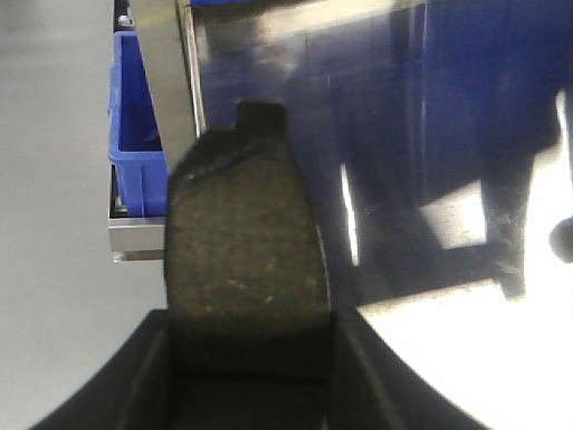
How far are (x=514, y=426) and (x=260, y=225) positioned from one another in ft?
0.88

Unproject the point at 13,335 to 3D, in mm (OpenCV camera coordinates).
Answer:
(-605, 268, 1201)

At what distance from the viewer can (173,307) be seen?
10.8cm

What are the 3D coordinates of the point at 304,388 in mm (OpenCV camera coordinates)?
(4, 36, 115)

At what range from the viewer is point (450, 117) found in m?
0.48

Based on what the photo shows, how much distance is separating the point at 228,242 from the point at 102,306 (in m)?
1.22

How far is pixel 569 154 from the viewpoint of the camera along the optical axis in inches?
17.77

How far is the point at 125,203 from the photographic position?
0.97 metres

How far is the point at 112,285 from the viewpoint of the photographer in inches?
50.20

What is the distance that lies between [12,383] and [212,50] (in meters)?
0.94

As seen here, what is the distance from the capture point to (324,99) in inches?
19.47

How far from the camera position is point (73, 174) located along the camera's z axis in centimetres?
148.2

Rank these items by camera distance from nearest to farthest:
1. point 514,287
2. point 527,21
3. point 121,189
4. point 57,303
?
1. point 514,287
2. point 527,21
3. point 121,189
4. point 57,303

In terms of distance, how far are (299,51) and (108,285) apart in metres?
0.91

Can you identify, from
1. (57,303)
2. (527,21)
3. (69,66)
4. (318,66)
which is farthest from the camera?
(69,66)

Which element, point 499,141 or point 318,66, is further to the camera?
point 318,66

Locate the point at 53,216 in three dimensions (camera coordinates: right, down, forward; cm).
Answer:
(-60.5, 0.3, 139.8)

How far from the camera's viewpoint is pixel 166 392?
102mm

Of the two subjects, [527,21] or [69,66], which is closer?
[527,21]

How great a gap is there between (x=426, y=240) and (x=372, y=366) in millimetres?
312

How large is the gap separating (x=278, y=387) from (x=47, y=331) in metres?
1.24

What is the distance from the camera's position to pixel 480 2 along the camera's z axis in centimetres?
60.3

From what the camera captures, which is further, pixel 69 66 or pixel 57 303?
pixel 69 66
